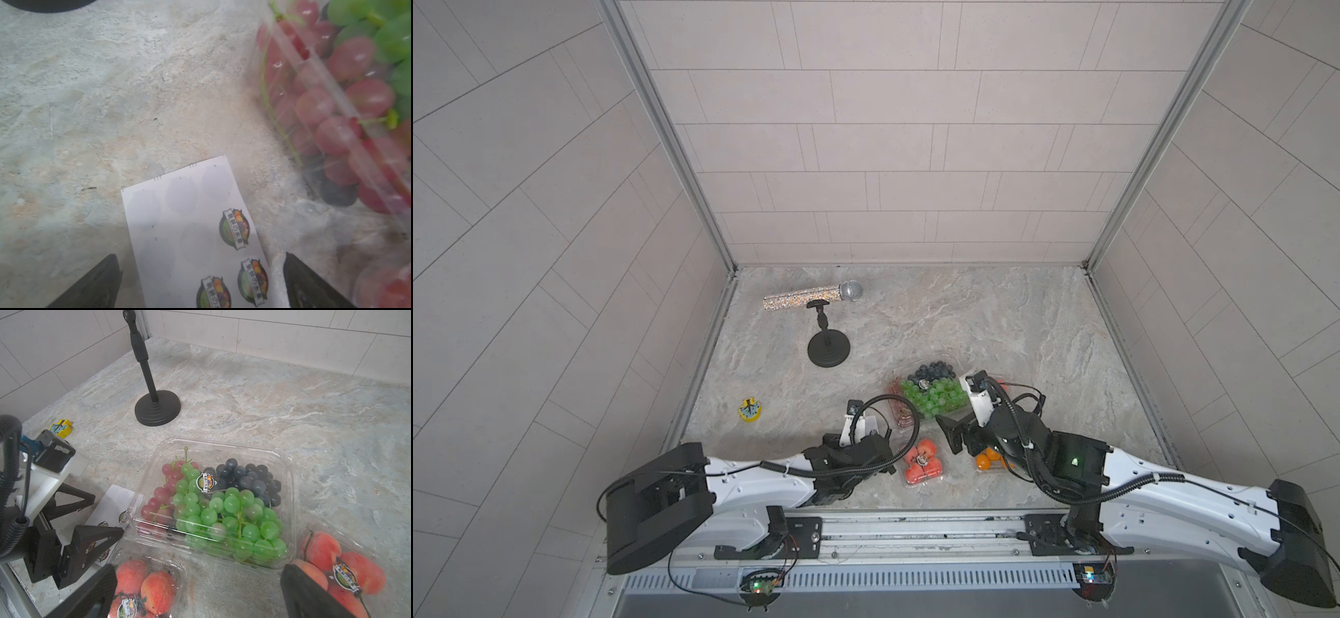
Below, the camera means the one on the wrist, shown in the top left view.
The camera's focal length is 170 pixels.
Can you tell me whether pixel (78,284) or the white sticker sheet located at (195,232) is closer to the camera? Pixel (78,284) is in front.
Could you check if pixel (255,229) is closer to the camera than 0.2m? yes
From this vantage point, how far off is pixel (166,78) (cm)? That's 13.5cm.
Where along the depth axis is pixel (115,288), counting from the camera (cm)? Approximately 8.3cm.
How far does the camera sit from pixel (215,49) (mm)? Somewhere near 147mm.
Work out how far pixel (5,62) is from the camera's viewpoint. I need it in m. The camera is 0.126m from pixel (5,62).
